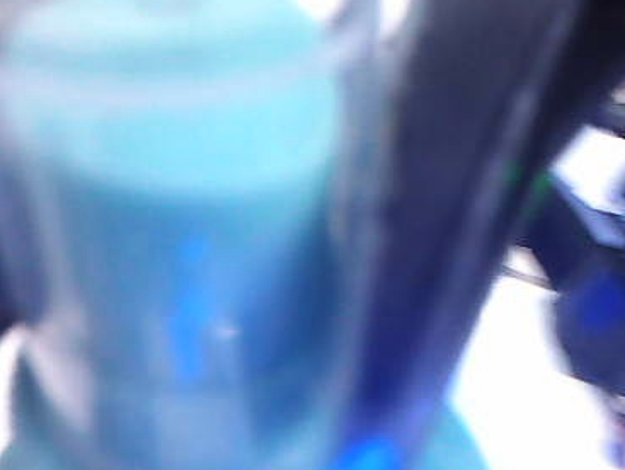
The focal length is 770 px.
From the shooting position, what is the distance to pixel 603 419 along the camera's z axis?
40.5cm

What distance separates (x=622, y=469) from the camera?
387 mm

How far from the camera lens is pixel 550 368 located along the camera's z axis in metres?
0.412

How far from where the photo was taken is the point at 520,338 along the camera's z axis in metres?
0.414

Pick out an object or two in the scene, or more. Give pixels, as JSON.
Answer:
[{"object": "lid", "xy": [164, 176]}]
